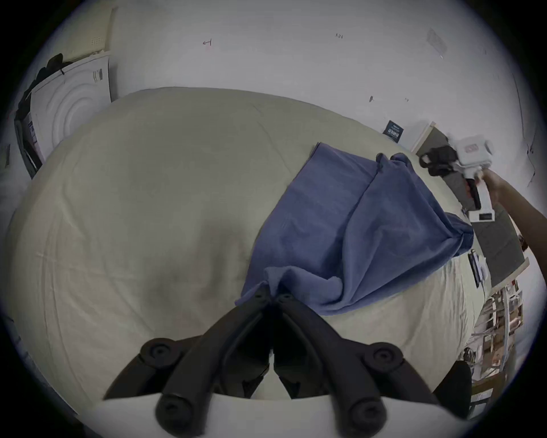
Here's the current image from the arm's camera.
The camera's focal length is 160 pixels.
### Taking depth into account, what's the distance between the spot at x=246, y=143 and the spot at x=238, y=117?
5.6 inches

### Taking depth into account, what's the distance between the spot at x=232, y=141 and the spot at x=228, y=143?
0.4 inches

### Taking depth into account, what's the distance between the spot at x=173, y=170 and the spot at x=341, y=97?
38.9 inches

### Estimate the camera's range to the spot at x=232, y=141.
10.3 inches

